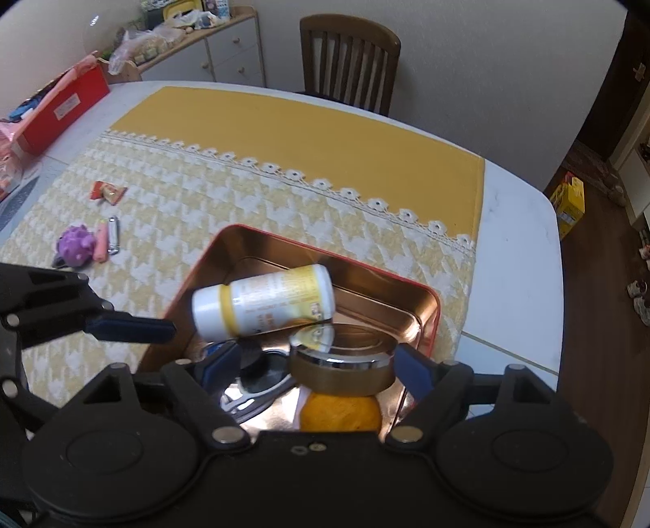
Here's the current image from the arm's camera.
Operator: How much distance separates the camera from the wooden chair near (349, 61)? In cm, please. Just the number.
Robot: 86.7
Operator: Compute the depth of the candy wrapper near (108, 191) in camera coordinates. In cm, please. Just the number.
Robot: 33.1
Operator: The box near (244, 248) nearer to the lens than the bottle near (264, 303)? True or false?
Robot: False
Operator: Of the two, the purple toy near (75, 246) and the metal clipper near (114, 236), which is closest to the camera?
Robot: purple toy
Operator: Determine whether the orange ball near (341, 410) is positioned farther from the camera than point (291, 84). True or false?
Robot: False
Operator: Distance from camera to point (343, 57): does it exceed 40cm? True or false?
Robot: True
